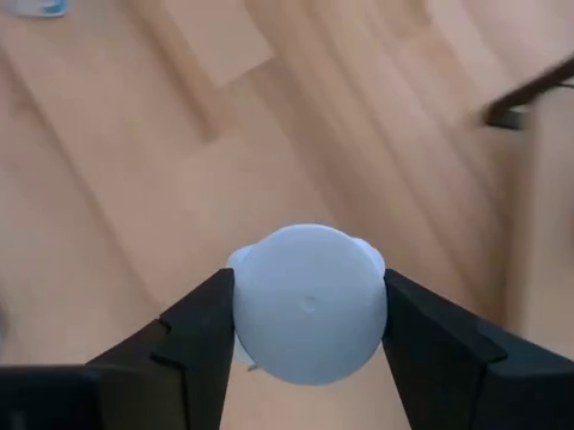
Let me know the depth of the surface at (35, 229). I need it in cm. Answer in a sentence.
The depth of the surface at (35, 229) is 21.4cm.
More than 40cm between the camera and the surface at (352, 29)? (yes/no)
no
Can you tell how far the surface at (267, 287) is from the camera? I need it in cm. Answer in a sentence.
The z-distance from the camera to the surface at (267, 287) is 9.7cm.
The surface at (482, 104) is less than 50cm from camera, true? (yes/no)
yes
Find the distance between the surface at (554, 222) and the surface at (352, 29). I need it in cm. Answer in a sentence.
Measured in 3D, the distance from the surface at (554, 222) to the surface at (352, 29) is 15.4cm.
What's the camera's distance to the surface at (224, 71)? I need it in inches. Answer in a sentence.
The surface at (224, 71) appears at a camera distance of 9.0in.
